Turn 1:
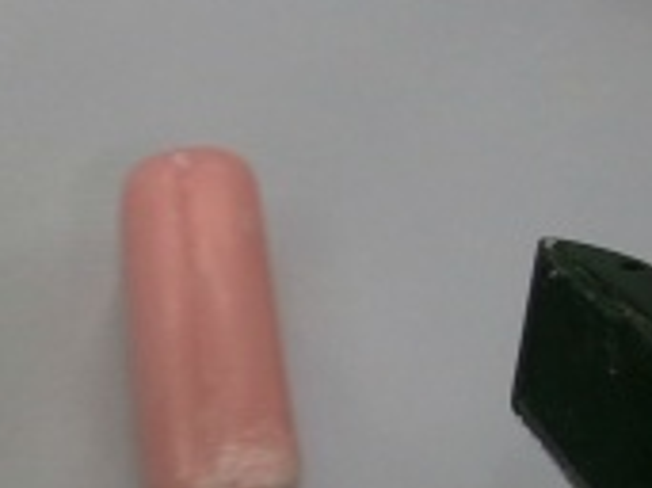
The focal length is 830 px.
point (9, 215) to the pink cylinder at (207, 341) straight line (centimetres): 9
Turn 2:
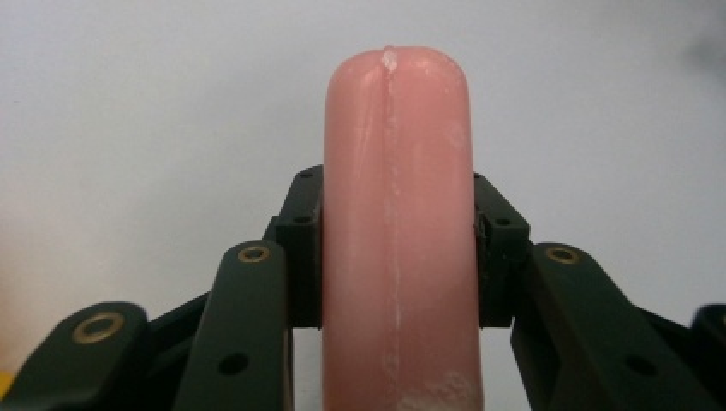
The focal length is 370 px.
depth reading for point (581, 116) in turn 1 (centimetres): 26
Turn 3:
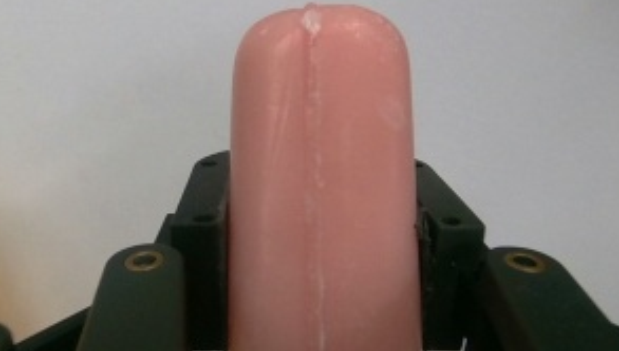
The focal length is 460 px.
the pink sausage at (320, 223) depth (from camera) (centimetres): 8
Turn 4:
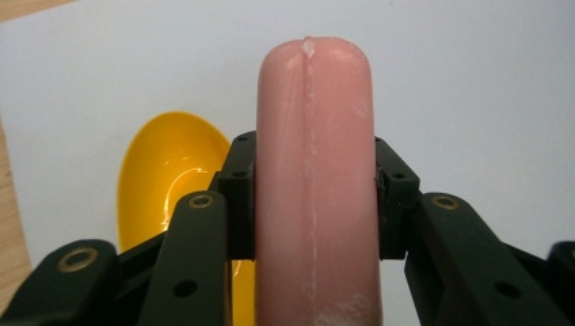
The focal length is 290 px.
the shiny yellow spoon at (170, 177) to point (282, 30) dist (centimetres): 18
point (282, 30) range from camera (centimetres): 28
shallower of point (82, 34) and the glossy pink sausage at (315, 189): glossy pink sausage at (315, 189)
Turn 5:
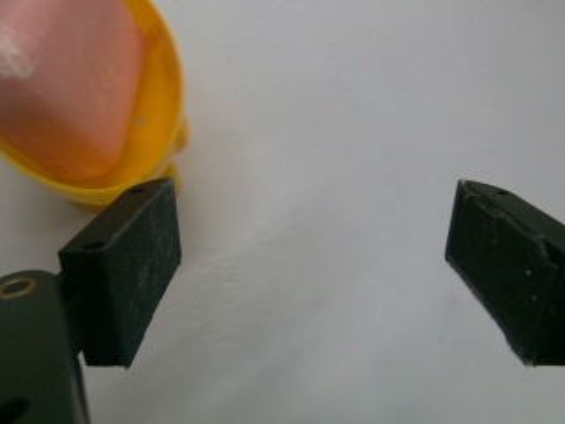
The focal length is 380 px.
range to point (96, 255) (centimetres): 7
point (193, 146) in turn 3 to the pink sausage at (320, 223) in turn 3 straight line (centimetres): 17
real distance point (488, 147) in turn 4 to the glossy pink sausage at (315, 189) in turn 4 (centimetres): 23
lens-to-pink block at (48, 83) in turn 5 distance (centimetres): 11
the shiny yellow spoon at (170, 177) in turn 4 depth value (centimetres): 18
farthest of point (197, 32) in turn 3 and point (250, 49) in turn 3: point (197, 32) in turn 3
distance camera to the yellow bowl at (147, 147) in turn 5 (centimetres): 15
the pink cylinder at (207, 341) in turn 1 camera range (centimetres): 15
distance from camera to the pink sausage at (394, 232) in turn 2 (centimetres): 8
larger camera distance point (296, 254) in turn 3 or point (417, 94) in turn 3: point (417, 94) in turn 3
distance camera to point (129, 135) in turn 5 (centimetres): 16
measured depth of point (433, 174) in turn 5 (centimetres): 22
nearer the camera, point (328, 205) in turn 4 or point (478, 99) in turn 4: point (328, 205) in turn 4
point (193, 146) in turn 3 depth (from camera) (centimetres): 23
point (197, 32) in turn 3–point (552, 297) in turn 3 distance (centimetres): 24
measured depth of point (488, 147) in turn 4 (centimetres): 24
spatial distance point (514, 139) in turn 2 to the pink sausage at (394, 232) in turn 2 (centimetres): 16
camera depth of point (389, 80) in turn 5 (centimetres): 25
